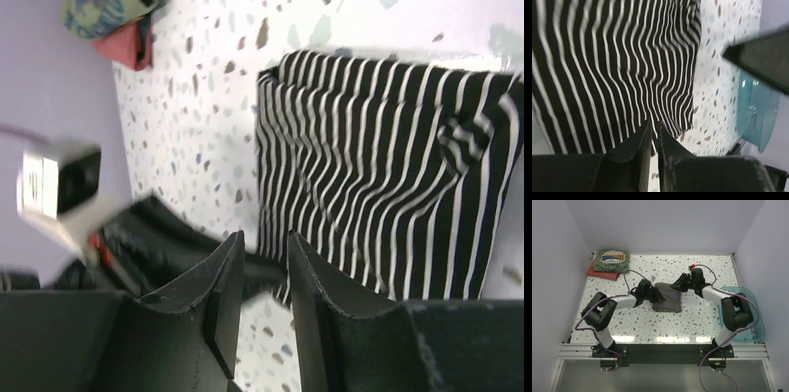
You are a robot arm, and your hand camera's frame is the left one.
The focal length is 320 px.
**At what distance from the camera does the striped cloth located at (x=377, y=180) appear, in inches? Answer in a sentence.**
The striped cloth located at (x=377, y=180) has a depth from the camera of 7.9 in.

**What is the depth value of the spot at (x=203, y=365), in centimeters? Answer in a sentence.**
The spot at (x=203, y=365) appears at a camera distance of 6.4 cm.

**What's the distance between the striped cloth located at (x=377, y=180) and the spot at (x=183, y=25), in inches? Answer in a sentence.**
The distance separating the striped cloth located at (x=377, y=180) and the spot at (x=183, y=25) is roughly 12.3 in.

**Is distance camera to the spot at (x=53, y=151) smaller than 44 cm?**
yes

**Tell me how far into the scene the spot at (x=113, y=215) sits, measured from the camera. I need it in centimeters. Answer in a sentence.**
From the viewpoint of this photo, the spot at (x=113, y=215) is 22.6 cm away.

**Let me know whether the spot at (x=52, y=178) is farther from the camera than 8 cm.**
yes

